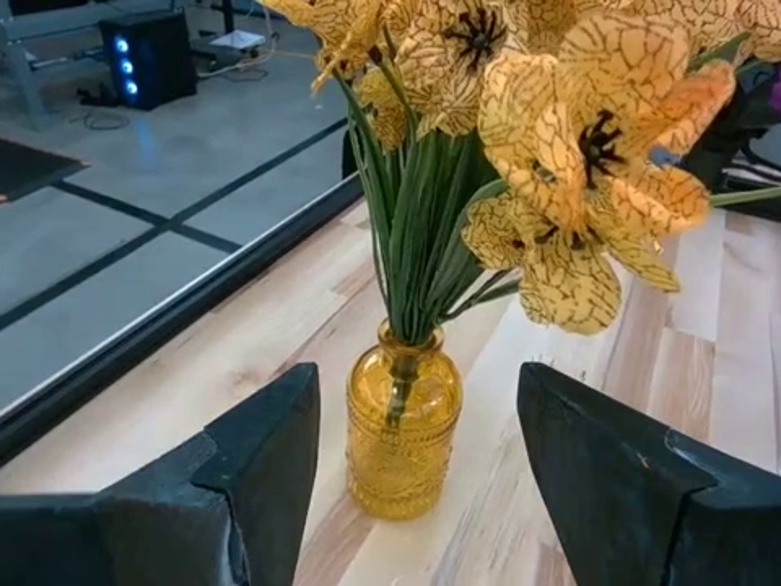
The distance from the camera to the yellow vase at (401, 427) is 10.6 inches.
Pointing the TCP at the yellow vase at (401, 427) means moving it in the image down.
